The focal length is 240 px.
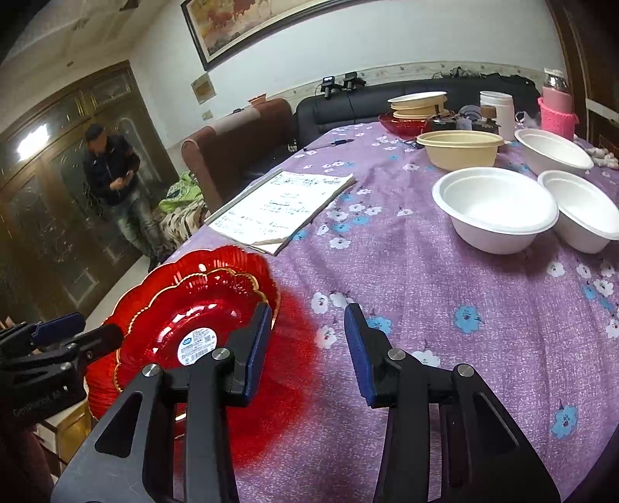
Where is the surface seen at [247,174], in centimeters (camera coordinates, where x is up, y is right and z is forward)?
(48.1, -35.6, 137.0)

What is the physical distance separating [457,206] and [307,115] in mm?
1555

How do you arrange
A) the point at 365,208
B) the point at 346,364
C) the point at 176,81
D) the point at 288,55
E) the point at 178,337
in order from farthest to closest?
the point at 176,81
the point at 288,55
the point at 365,208
the point at 178,337
the point at 346,364

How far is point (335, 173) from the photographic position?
15.61 inches

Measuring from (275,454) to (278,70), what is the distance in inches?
83.35

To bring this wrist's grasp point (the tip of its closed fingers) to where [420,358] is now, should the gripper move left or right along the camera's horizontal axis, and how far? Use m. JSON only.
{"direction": "right", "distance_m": 0.070}

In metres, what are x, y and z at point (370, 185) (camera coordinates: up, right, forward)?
(0.097, 0.092, 0.324)

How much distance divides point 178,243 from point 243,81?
1539mm

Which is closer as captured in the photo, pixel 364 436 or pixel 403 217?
pixel 364 436

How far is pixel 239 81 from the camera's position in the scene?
167.4cm

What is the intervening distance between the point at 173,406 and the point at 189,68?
2.822m

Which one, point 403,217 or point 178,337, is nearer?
point 178,337

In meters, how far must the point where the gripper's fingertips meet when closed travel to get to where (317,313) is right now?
0.051

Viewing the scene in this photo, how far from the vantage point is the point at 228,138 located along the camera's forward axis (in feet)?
4.061

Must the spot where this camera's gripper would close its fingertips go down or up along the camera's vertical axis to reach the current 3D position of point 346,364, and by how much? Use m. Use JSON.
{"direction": "down", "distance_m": 0.034}

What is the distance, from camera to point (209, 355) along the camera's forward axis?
7.5 cm

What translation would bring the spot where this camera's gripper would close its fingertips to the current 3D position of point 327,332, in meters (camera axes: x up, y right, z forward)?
(-0.019, 0.014, 0.033)

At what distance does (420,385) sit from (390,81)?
69.86 inches

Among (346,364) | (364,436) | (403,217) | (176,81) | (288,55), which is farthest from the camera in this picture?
(176,81)

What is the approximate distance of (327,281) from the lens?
203mm

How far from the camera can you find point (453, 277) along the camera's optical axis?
0.165m

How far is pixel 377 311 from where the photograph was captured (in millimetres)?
167

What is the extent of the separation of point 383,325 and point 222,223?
285mm

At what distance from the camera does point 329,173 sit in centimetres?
40.9

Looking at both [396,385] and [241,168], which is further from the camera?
[241,168]

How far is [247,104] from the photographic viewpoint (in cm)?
183.3

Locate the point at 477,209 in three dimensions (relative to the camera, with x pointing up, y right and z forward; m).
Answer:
(0.046, 0.181, 0.202)
